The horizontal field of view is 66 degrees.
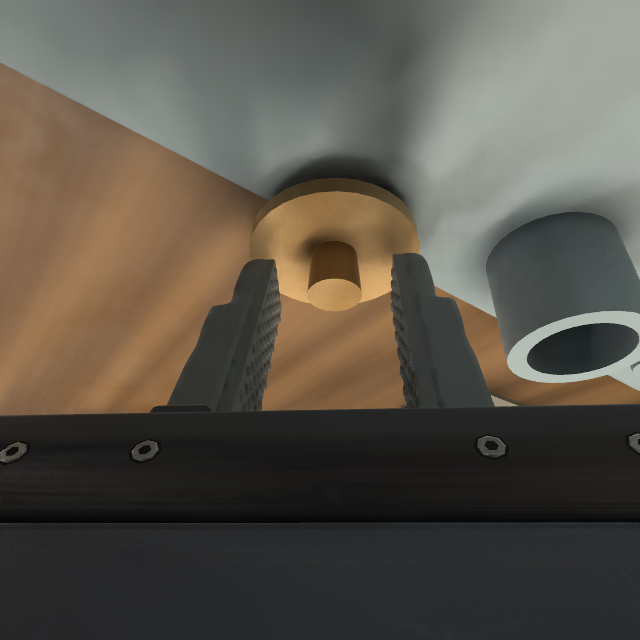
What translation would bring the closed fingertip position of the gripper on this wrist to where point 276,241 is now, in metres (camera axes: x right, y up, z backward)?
(-0.020, 0.014, -0.002)

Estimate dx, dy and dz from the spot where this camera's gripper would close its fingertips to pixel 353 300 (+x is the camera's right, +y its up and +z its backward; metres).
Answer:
(0.006, -0.006, -0.001)

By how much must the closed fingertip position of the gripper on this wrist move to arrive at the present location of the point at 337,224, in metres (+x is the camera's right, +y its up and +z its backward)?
(0.001, 0.019, 0.005)

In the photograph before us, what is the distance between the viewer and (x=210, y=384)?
0.105 metres

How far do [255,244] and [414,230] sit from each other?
5.3cm

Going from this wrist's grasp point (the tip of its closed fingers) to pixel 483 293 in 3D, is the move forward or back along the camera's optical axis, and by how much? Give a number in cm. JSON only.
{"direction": "forward", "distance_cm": 4.7}

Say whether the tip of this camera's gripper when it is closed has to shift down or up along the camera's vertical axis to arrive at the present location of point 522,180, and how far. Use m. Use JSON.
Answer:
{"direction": "up", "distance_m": 0.033}

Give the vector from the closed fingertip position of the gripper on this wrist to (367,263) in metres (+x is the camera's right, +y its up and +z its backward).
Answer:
(0.012, 0.008, -0.011)

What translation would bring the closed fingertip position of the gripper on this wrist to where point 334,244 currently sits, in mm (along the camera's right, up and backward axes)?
(0, 13, -1)

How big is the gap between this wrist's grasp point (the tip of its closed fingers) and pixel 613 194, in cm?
9.8

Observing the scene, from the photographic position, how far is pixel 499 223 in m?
0.176

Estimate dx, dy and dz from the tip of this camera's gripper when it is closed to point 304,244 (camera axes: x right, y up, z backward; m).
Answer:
(-0.010, 0.013, -0.003)

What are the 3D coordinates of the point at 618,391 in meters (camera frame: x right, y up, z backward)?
(0.186, -0.045, -0.306)

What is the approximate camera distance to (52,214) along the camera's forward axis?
0.185 meters

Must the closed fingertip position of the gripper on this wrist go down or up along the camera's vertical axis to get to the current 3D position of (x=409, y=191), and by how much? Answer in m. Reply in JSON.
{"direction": "up", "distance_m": 0.031}

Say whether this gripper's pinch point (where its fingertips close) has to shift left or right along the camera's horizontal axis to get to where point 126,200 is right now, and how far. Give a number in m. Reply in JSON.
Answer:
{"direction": "left", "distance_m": 0.075}

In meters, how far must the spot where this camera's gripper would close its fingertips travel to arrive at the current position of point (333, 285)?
0.006

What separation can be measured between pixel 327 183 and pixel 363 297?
0.055 m

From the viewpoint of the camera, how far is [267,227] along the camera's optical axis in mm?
160

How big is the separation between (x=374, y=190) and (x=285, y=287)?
5.4 centimetres
